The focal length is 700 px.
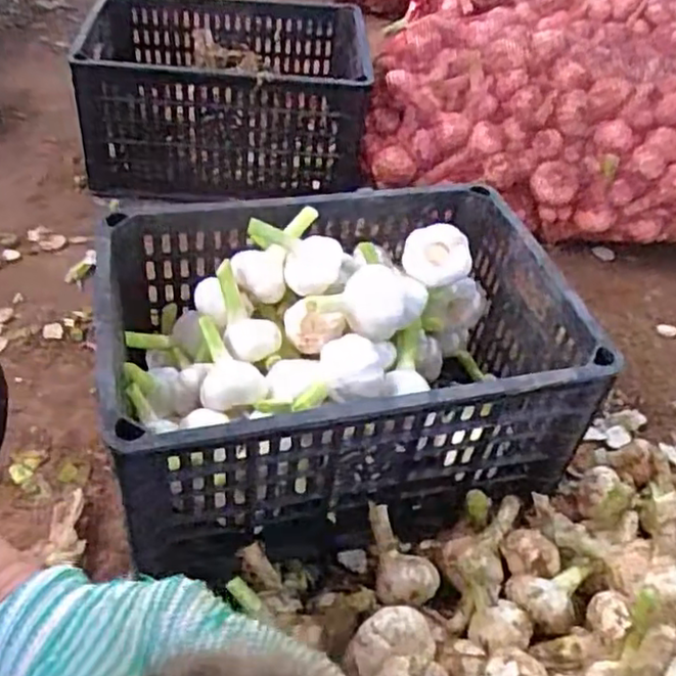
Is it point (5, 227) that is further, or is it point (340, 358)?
point (5, 227)

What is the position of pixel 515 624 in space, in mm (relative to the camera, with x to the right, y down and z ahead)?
(146, 236, 597)

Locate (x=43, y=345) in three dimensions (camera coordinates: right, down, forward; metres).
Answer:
(-0.382, 0.009, 0.882)

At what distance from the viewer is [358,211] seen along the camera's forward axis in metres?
0.801

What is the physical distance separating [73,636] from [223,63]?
1172mm

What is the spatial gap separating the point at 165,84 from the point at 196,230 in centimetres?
39.7

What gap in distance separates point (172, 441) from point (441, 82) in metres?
0.795

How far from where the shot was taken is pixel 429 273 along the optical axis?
2.509 ft

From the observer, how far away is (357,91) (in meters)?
1.050

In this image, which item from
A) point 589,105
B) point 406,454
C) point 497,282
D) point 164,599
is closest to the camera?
point 164,599

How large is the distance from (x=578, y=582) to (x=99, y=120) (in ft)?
3.039

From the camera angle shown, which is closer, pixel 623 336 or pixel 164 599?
pixel 164 599

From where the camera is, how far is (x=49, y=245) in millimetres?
1033

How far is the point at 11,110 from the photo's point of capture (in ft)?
4.334

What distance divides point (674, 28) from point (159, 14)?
36.71 inches

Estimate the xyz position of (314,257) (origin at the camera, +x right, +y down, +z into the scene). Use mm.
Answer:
(-25, -83, 711)

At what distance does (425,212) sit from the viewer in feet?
2.693

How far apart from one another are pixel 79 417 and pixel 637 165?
2.858 feet

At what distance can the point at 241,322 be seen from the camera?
0.693 meters

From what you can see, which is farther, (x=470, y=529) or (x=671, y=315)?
(x=671, y=315)

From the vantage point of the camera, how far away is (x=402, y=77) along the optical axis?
1.128 metres

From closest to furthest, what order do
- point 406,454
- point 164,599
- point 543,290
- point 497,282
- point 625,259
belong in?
1. point 164,599
2. point 406,454
3. point 543,290
4. point 497,282
5. point 625,259

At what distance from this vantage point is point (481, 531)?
704mm
